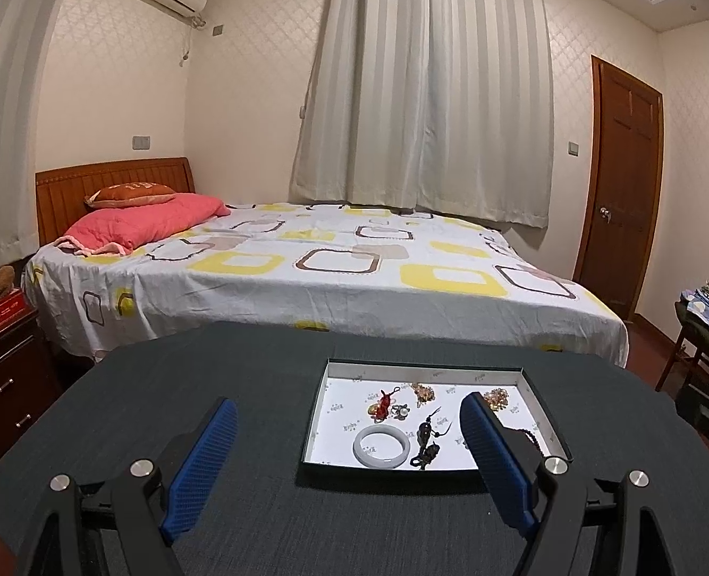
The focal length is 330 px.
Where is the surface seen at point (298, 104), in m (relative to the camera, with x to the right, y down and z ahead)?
(-0.363, -1.229, 1.899)

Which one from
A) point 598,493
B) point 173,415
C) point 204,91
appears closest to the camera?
point 598,493

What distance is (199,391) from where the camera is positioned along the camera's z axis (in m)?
0.451

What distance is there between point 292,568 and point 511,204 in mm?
2137

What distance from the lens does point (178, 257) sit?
0.899 m

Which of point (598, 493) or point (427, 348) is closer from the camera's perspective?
point (598, 493)

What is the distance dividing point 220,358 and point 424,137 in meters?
1.799

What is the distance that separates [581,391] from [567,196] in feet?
6.338

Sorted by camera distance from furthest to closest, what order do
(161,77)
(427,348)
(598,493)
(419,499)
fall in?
(161,77)
(427,348)
(419,499)
(598,493)

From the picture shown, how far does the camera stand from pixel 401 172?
1.890 metres

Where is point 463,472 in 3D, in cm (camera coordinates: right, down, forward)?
(11.8, 19.3, 29.2)

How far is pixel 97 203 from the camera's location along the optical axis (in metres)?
1.123

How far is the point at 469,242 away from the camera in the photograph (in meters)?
1.331

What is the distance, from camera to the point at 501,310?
677 millimetres

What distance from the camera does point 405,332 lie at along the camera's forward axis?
2.293ft

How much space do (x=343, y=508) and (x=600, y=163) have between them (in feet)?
8.360

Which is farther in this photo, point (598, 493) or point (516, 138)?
point (516, 138)

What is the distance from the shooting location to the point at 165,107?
5.606 ft

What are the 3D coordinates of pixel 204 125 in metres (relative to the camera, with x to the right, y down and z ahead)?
(-1.072, -1.204, 1.970)

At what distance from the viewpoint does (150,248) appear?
100.6cm

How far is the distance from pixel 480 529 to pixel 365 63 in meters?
2.151

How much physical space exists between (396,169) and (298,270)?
1.346 m

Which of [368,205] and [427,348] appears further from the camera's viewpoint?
[368,205]
